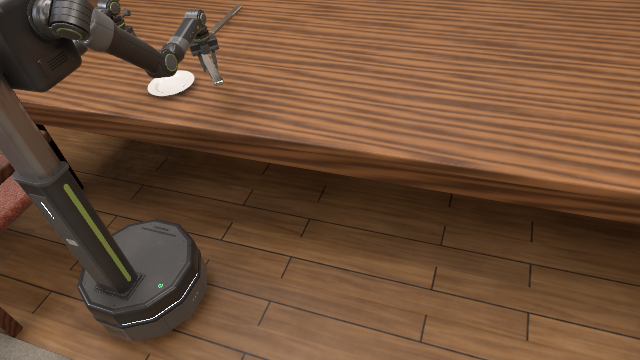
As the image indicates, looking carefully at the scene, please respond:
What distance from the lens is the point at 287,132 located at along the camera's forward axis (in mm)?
1781

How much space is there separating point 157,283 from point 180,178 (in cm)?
99.6

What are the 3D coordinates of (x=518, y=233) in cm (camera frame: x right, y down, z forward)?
(97.4, 26.2, 223.1)

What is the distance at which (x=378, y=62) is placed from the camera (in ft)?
6.85

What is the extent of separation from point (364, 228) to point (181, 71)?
1198 millimetres

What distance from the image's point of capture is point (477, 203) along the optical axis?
2398mm

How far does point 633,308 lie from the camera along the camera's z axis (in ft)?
6.22

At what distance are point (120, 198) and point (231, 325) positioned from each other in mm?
1186

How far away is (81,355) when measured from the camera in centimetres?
201.2

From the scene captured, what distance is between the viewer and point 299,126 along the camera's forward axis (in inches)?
70.89

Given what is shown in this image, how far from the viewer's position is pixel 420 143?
1.65 metres

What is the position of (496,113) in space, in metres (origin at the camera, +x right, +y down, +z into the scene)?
(0.670, -0.252, 1.726)

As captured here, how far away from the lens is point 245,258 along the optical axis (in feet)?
7.55

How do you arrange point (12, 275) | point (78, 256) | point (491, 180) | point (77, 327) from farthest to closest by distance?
1. point (12, 275)
2. point (77, 327)
3. point (78, 256)
4. point (491, 180)

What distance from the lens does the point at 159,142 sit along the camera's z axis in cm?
210.2

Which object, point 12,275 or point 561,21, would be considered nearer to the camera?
point 561,21

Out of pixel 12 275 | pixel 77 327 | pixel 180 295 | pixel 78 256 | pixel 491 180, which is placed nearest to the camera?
pixel 491 180

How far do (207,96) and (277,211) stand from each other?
2.540 feet

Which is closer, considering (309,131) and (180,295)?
(309,131)

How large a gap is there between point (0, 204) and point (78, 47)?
2.731 feet

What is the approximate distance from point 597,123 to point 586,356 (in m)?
0.91

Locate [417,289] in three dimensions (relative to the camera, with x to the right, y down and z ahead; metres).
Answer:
(0.443, 0.498, 2.069)

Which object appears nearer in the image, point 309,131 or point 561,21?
point 309,131
